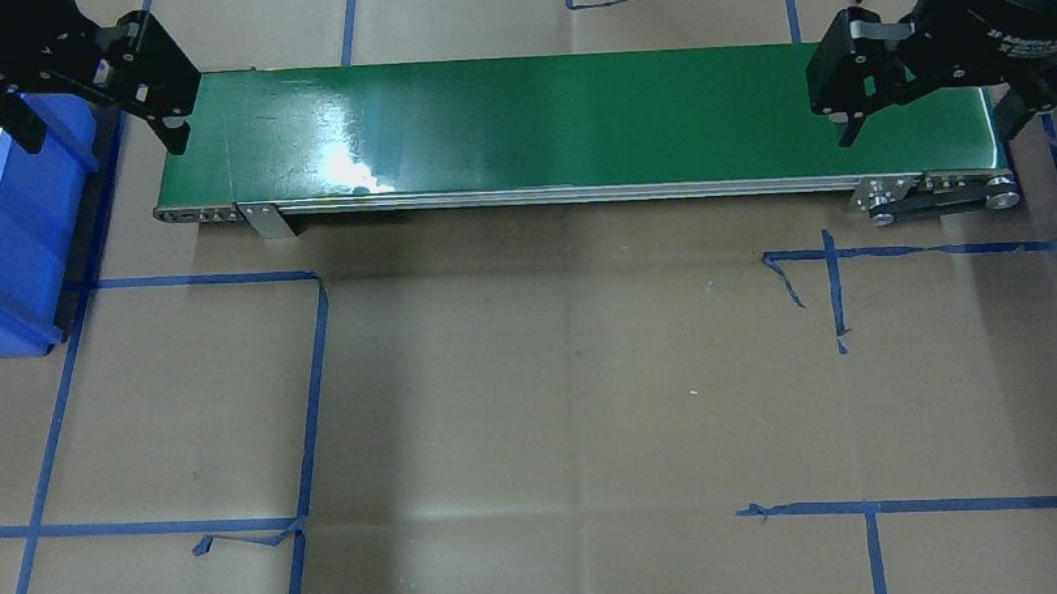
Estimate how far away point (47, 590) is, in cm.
78.7
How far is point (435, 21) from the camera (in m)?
1.015
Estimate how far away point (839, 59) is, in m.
0.456
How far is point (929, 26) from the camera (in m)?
0.424
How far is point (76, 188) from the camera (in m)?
0.920
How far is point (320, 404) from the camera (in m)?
0.841
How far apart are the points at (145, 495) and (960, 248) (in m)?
0.784
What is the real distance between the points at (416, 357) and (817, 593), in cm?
40.7
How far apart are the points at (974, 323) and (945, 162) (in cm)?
15.0
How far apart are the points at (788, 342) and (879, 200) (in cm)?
16.3
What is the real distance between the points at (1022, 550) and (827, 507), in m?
0.160
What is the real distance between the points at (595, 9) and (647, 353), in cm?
40.6
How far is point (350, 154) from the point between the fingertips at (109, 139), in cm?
31.2
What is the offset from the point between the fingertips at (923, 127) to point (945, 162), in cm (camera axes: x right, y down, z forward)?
13.9, -1.7, 29.3
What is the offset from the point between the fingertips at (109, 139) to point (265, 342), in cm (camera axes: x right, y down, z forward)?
0.2, 14.8, 30.3
